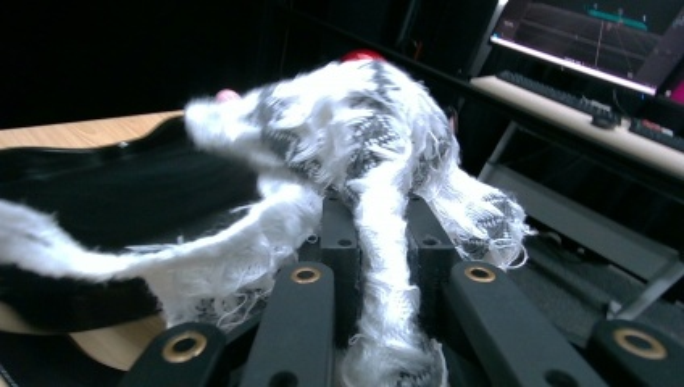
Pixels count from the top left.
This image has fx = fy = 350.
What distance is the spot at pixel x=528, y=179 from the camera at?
Approximately 1.53m.

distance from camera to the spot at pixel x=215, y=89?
Approximately 1.42m.

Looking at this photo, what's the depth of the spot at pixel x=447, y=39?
Approximately 1.74m.

